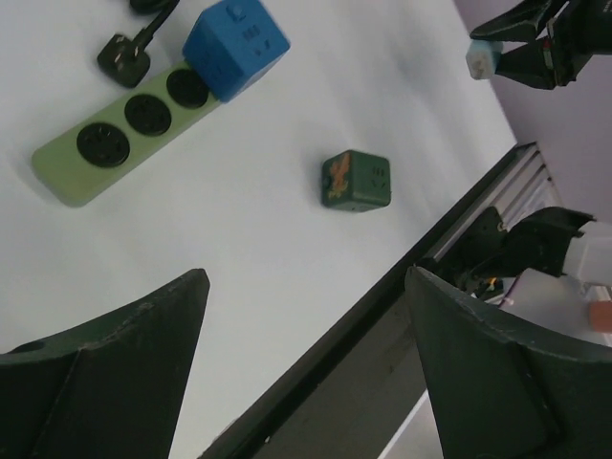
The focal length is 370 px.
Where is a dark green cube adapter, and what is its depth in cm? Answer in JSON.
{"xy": [356, 176], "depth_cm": 38.9}
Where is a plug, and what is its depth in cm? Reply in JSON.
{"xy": [121, 59], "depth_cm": 31.4}
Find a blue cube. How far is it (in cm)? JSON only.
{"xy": [236, 42], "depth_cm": 29.7}
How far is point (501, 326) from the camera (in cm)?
8.6
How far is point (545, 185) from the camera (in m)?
0.71
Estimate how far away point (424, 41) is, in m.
0.57
